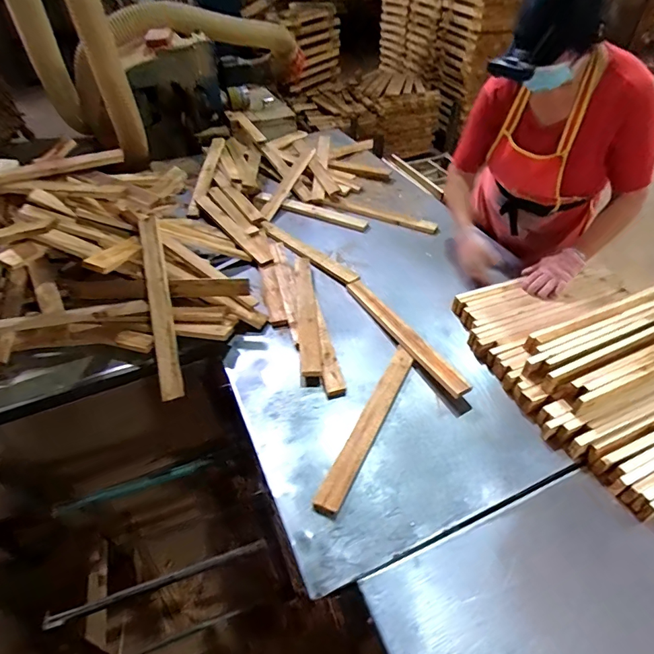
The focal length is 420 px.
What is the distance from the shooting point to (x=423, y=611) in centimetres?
68.8

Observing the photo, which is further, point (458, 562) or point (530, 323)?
point (530, 323)

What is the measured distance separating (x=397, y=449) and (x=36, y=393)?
861 millimetres

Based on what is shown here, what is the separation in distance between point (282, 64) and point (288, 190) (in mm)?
1170

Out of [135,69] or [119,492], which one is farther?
[135,69]

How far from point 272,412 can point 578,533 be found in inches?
25.19

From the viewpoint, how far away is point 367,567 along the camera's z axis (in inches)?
28.90

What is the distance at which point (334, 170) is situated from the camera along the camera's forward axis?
1797 millimetres

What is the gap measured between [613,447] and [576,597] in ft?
0.965

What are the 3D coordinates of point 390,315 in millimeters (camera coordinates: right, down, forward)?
(174, -30, 1160)

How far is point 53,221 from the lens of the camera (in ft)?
3.563

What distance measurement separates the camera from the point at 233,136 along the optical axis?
78.62 inches

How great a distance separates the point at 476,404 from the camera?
0.963 metres

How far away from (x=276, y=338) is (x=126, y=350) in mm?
384

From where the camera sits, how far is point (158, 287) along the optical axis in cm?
109.7

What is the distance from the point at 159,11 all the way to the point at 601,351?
2.572 m

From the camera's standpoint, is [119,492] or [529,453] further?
[119,492]

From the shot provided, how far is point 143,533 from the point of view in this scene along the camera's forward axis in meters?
1.426

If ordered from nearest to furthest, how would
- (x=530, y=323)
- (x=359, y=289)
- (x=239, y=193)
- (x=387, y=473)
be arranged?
(x=387, y=473) → (x=530, y=323) → (x=359, y=289) → (x=239, y=193)

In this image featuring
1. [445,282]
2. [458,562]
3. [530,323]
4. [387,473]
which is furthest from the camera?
[445,282]

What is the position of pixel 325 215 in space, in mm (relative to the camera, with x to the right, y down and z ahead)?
(-4, -409, 1557)

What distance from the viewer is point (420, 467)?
2.850 ft

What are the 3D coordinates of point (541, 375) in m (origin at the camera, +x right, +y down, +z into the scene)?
(0.473, 0.108, 0.936)
